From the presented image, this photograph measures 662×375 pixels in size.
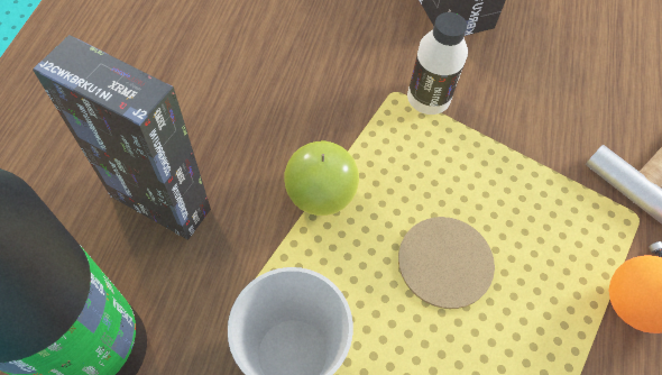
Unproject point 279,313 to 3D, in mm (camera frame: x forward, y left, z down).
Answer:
(504, 43, 107)

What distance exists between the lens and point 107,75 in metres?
0.406

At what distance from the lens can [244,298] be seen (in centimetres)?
44.2

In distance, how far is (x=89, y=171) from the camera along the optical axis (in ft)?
1.927

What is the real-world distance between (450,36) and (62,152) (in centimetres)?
39.8

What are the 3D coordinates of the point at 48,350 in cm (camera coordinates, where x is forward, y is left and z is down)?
(35.9, 16.9, 9.8)

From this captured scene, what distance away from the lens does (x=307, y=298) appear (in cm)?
48.2

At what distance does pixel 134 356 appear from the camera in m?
0.478

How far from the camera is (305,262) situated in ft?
1.805

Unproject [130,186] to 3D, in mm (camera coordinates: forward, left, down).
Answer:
(513, 173, -1)

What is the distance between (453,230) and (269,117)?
22.4 centimetres

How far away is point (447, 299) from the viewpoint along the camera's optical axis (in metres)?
0.534

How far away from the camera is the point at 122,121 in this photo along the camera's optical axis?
1.308ft

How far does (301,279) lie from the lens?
459 mm
